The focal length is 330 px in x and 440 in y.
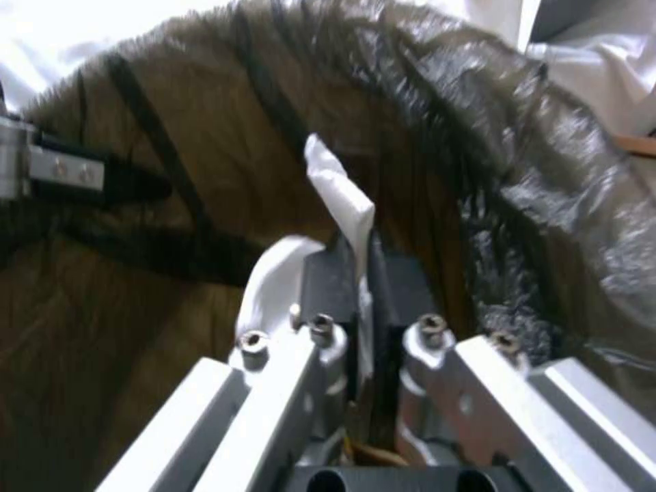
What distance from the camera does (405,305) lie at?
0.097 m

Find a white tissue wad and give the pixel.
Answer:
(339,192)

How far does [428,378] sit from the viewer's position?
0.084 meters

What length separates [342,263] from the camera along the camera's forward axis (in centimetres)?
11.4

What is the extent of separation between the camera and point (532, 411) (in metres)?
0.062

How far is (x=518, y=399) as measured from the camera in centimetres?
6.4

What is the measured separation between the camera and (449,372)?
7.8cm

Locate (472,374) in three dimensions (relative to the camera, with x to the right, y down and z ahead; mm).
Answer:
(31, 21, 71)

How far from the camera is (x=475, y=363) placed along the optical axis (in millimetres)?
72

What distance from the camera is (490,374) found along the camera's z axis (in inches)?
2.74
